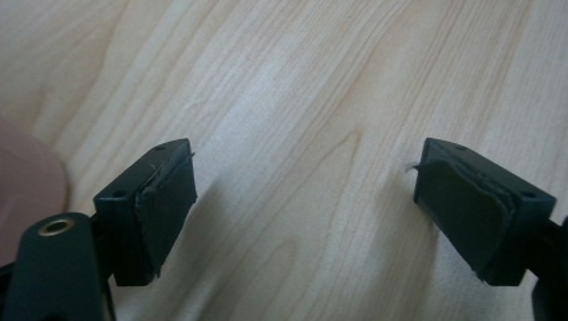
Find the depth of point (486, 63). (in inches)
5.0 inches
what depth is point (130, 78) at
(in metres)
0.129 metres
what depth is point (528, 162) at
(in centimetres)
10.8 centimetres
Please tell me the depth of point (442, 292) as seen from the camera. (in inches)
3.6 inches
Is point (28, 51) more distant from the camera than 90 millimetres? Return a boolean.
true
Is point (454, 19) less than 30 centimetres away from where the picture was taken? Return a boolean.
true
